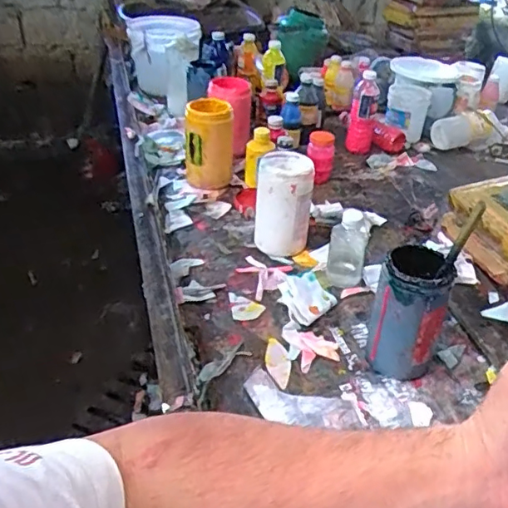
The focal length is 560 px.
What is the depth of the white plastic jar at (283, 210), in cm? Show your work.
Edges: (287, 151), (279, 257)
Actual size ≈ 19.2 cm
Size in the image = √((287 − 279)² + (257 − 151)²) = 106 px
Distance from the camera = focal length × actual size / size in the image = 560 × 19.2 / 106 = 101.4 cm
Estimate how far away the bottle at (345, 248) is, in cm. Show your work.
Edges: (354, 208), (339, 288)
Actual size ≈ 13.7 cm
Size in the image = √((354 − 339)² + (288 − 208)²) = 81 px
Distance from the camera = focal length × actual size / size in the image = 560 × 13.7 / 81 = 94.7 cm
